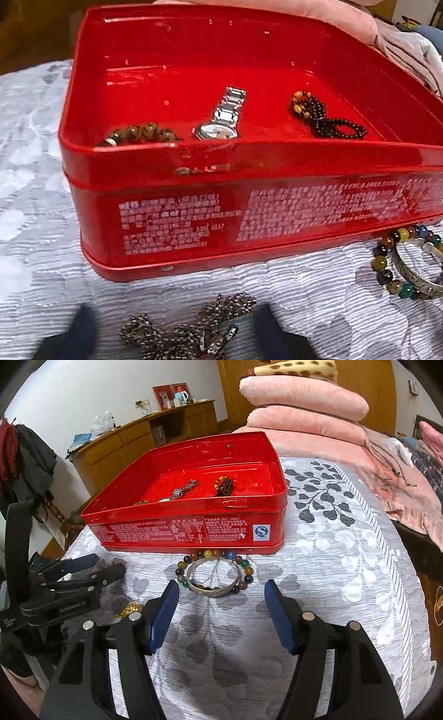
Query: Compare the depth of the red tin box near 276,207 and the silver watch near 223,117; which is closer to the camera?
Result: The red tin box
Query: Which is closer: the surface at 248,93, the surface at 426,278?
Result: The surface at 426,278
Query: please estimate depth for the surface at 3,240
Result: 4.8 inches
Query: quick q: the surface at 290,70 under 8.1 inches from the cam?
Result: Nope
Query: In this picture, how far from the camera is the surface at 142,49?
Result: 10.6 inches
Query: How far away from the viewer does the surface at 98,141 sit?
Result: 7.1 inches
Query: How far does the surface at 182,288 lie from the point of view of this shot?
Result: 4.9 inches
